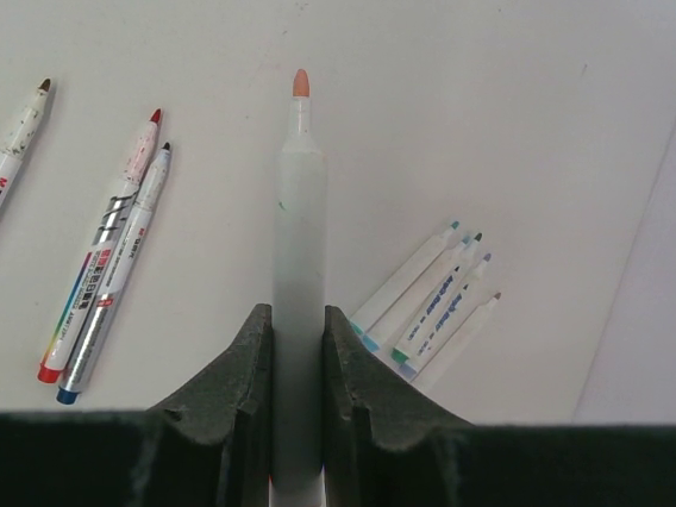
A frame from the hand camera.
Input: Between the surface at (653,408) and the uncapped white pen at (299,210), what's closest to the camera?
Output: The uncapped white pen at (299,210).
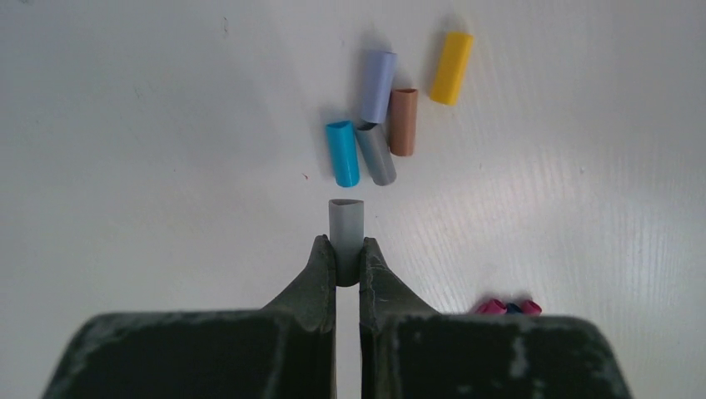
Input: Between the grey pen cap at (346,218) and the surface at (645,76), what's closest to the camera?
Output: The grey pen cap at (346,218).
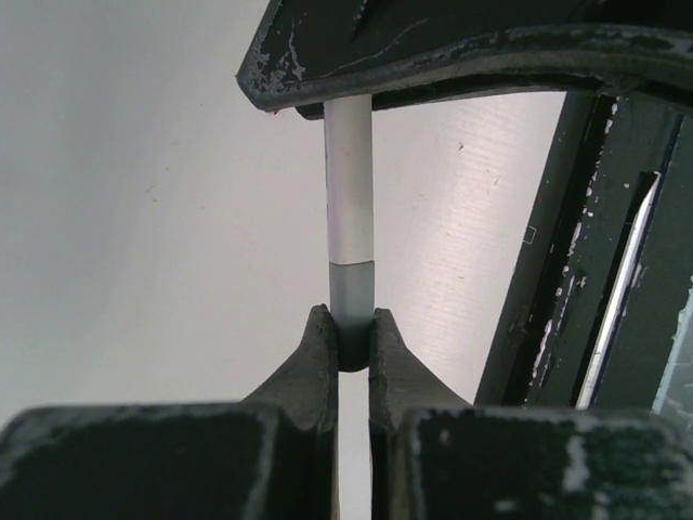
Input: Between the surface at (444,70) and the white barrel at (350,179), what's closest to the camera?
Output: The surface at (444,70).
